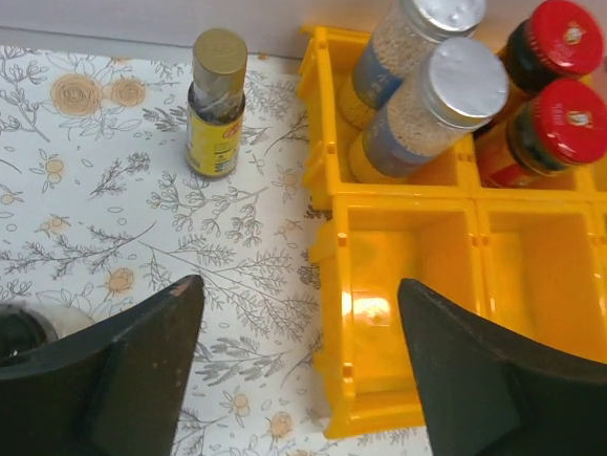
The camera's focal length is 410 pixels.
What's the 3D distance point (x=384, y=279) to point (x=34, y=222)?
29.4 cm.
I want to know how far point (x=364, y=370) is from the camera.
35.2 cm.
I'd like the distance from the camera to point (x=378, y=278).
37.3 cm.
Say the depth of point (x=384, y=279).
37.4 cm.
What distance separates point (x=214, y=333) from point (x=378, y=278)?
15.2 cm.
Give me the range from the camera to point (x=61, y=124).
33.9 cm.
Depth to point (x=438, y=202), please.
31.9 cm.
